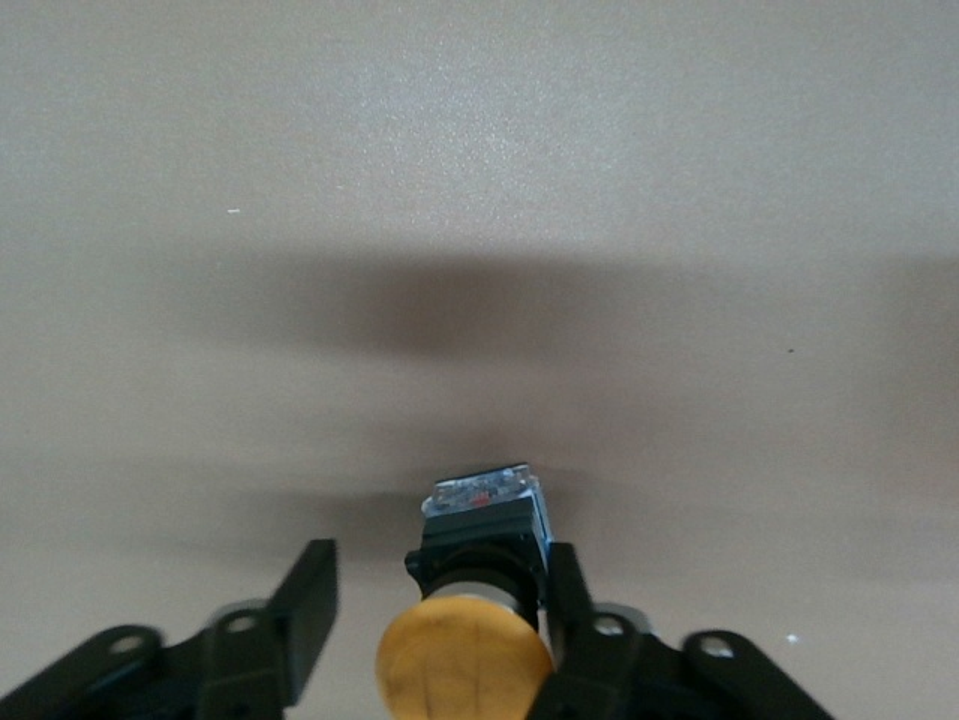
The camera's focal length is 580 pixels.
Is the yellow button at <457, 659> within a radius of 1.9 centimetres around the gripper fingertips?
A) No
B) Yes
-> A
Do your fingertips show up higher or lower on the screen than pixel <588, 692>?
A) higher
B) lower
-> A
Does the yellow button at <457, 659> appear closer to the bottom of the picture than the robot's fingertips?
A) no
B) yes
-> B
